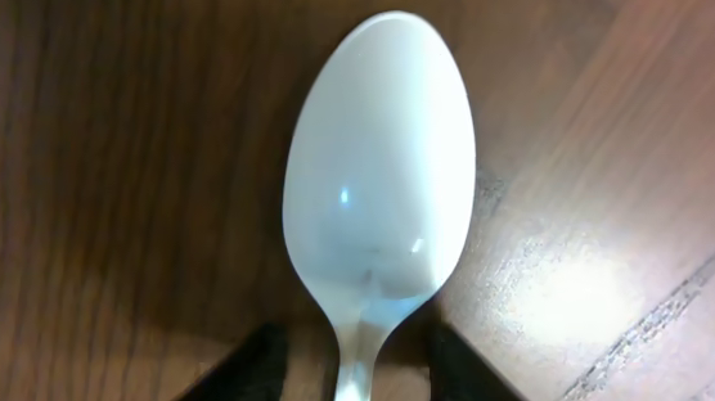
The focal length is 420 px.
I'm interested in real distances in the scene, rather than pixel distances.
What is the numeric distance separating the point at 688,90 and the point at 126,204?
0.368 ft

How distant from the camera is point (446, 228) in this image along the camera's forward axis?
0.077 meters

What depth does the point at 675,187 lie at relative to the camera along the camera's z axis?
80mm

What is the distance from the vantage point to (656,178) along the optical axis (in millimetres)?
80

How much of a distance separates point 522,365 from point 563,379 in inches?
0.40

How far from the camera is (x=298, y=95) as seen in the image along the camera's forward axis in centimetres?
7.9

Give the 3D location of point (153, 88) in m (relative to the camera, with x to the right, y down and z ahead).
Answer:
(-0.040, -0.022, 0.081)

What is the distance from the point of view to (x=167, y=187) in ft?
0.286

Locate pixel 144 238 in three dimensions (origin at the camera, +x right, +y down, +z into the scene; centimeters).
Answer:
(-4.7, 0.8, 9.1)

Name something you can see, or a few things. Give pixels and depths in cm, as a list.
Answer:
- white spoon [378,192]: 7.5 cm

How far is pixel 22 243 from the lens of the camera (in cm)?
9.4

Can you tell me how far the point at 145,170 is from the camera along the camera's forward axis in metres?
0.086

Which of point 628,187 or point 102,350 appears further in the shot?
point 102,350

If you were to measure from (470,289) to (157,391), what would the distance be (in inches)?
3.22

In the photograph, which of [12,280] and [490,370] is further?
[12,280]

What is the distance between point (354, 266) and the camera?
0.080 metres

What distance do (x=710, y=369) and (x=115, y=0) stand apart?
0.145 m
